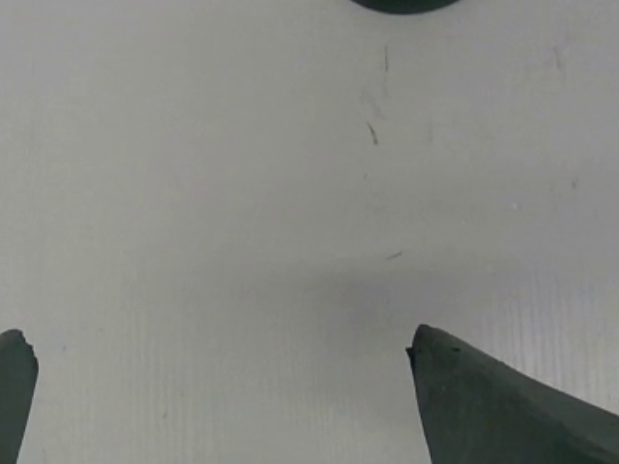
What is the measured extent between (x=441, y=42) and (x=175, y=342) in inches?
8.89

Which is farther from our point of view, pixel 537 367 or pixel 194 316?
pixel 194 316

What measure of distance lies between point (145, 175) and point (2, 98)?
0.402ft

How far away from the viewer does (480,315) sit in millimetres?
350

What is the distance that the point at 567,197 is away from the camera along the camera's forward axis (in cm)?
35.2

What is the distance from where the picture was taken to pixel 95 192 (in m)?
0.40

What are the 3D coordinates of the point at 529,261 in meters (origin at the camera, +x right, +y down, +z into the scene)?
(0.111, 0.016, 0.350)

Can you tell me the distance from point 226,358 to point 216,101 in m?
0.15

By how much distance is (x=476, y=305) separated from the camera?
0.35 meters

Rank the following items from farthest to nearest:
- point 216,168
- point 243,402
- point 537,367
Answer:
point 216,168
point 243,402
point 537,367

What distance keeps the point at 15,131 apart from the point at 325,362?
252 millimetres

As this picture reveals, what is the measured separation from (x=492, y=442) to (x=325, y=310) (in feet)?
0.85

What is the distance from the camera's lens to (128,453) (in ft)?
1.22

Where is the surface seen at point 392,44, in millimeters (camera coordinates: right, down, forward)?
(46, -105, 383)

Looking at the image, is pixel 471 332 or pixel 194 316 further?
pixel 194 316

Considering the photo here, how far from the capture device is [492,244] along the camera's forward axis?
35.5cm

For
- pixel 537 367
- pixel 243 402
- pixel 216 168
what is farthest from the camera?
pixel 216 168

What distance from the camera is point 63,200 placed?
40.5 centimetres

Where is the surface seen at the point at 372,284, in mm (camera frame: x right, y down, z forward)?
(33, 29, 363)

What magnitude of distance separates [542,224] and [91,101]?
0.28 m

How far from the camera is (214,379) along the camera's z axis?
0.37 m

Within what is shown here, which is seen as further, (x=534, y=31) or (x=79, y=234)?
(x=79, y=234)

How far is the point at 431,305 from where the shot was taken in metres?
0.35
